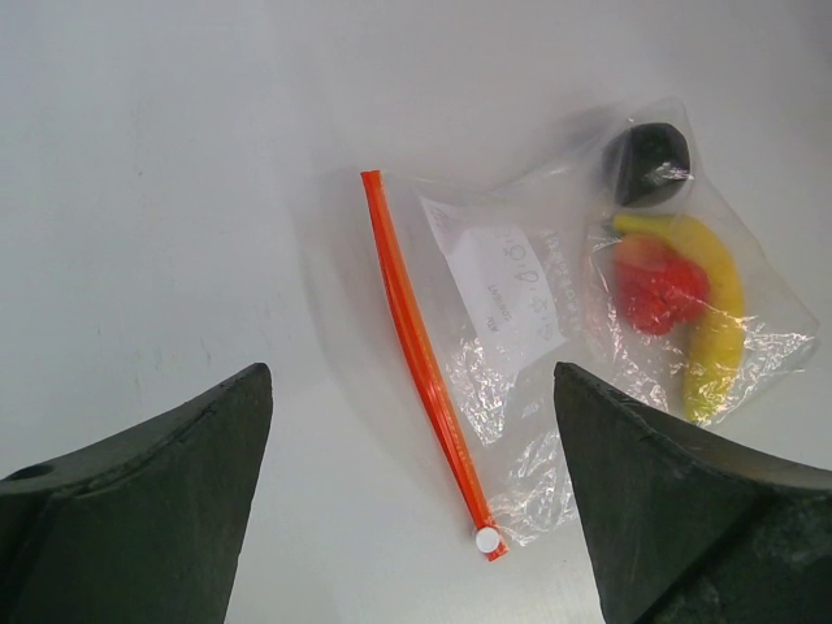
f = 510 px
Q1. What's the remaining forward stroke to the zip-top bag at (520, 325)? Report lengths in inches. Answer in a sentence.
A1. In the gripper's forward direction, the gap from the tips to the zip-top bag at (520, 325) measures 4.1 inches.

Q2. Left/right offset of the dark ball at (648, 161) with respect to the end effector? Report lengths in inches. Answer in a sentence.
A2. The TCP must translate sideways to align with the dark ball at (648, 161), by 6.5 inches right.

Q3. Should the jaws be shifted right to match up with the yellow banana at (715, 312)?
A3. Yep.

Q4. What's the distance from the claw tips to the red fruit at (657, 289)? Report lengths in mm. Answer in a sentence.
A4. Measured at the fingertips, my distance to the red fruit at (657, 289) is 255 millimeters.

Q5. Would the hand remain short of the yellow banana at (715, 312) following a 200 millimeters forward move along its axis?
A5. Nope.

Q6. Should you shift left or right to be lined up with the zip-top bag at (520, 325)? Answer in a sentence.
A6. In the photo, the zip-top bag at (520, 325) is found to the right of the gripper.

